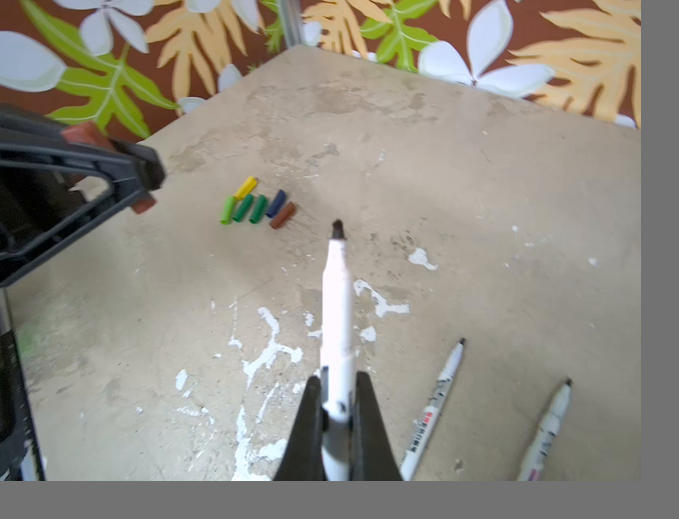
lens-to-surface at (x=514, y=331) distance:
24 cm
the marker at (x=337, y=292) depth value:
7 cm
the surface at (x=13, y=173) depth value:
13 cm
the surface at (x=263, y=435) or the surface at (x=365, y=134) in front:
The surface at (x=263, y=435)
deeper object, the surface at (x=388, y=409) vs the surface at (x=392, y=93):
The surface at (x=392, y=93)
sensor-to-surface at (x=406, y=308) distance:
27 cm
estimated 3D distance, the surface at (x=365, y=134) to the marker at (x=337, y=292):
41 cm
